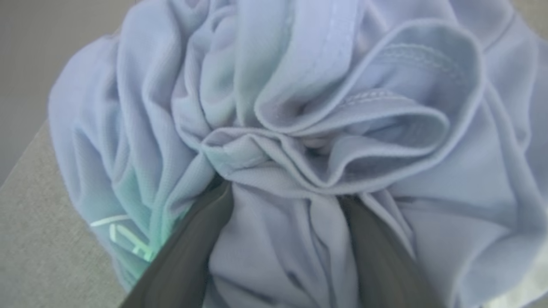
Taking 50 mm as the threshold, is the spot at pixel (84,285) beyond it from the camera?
yes
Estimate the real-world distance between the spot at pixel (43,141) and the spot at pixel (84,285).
It comes to 90 mm.
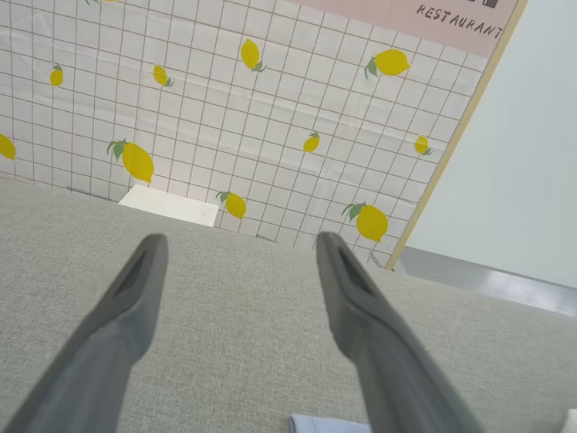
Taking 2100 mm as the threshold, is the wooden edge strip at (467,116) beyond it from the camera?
no
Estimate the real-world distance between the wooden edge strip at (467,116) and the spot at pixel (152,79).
It comes to 675 mm.
